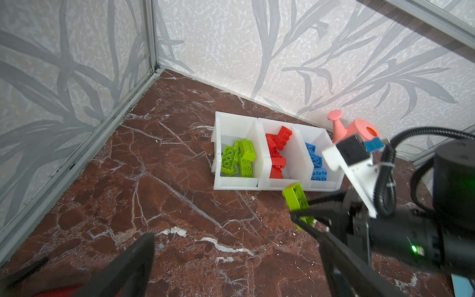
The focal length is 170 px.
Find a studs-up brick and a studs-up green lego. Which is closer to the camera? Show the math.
Studs-up brick: pixel (284, 134), depth ≈ 47.9 cm
Studs-up green lego: pixel (246, 147), depth ≈ 42.3 cm
Depths: 42.3 < 47.9
Closer to the camera: studs-up green lego
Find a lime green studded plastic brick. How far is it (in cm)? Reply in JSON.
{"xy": [245, 163], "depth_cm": 43.3}
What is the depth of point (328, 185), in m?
0.463
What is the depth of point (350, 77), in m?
0.576
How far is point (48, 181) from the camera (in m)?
0.353
